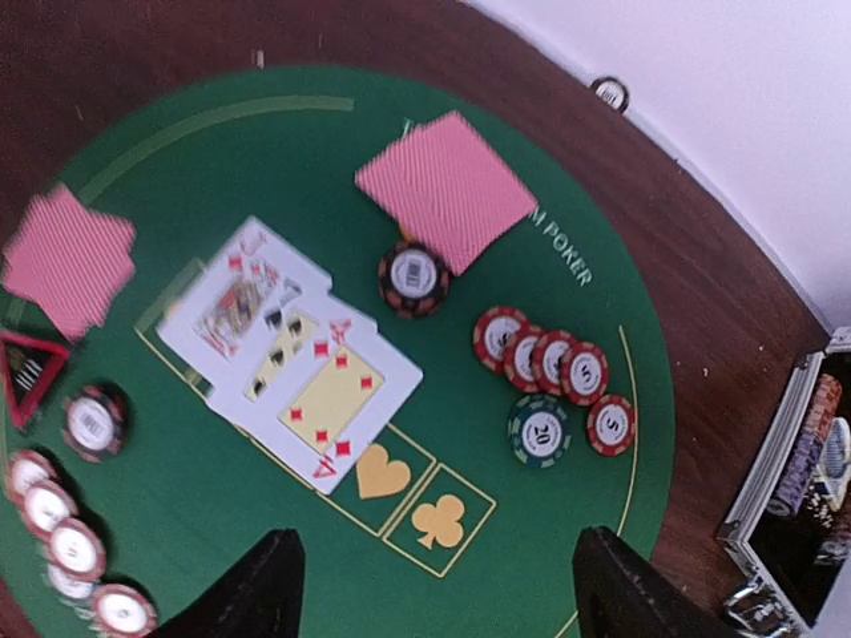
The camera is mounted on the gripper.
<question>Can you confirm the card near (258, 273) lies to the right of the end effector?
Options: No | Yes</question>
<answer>No</answer>
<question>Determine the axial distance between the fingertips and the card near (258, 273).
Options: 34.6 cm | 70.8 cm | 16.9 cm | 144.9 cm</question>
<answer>16.9 cm</answer>
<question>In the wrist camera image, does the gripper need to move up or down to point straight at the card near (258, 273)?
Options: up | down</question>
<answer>up</answer>
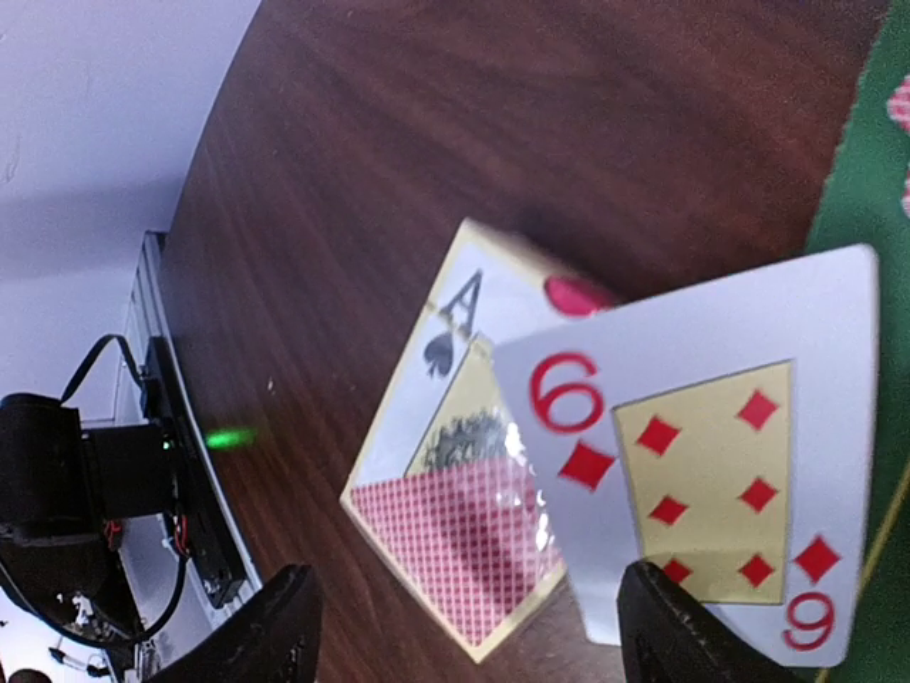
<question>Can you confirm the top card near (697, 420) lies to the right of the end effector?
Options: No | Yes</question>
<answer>Yes</answer>
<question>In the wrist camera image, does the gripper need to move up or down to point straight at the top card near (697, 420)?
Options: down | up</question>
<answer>up</answer>
